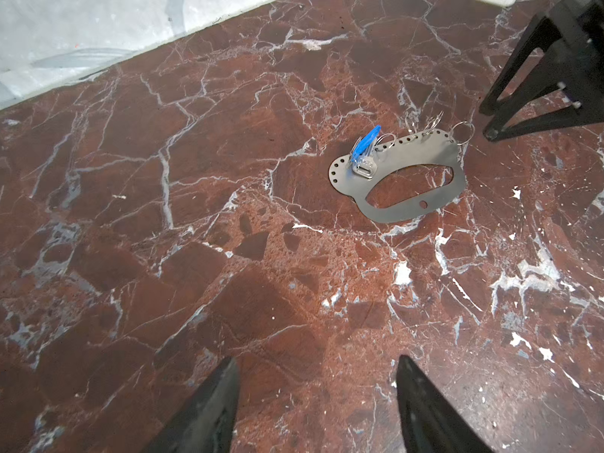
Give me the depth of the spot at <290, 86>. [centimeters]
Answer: 30.0 cm, roughly.
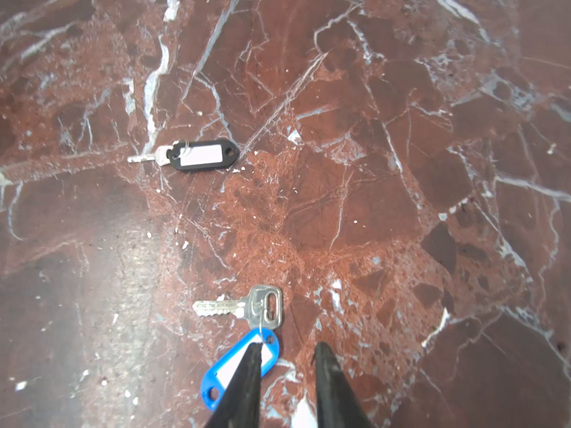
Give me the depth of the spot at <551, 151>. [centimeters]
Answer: 19.0 cm, roughly.
